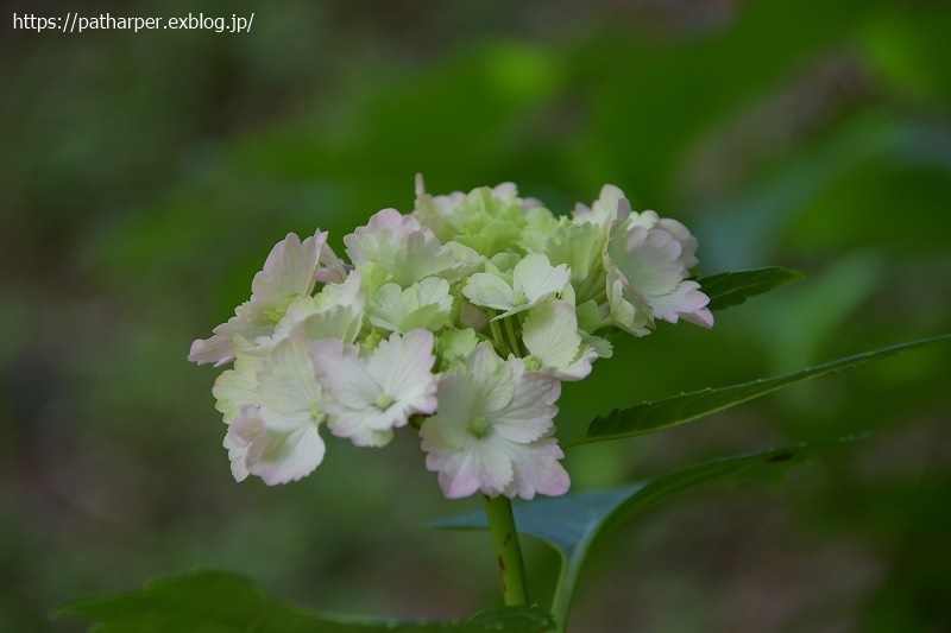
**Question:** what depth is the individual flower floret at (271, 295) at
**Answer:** approximately 42.5cm

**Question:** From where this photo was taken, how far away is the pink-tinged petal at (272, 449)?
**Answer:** approximately 40.2cm

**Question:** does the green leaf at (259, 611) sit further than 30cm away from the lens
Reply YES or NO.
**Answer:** YES

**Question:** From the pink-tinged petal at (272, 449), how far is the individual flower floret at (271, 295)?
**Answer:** approximately 4.4cm

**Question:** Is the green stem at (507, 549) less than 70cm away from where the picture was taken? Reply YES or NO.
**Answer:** YES

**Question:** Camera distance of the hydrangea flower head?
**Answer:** approximately 41.3cm

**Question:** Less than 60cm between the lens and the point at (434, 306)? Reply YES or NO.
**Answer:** YES

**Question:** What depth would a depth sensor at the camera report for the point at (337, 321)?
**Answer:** approximately 40.6cm

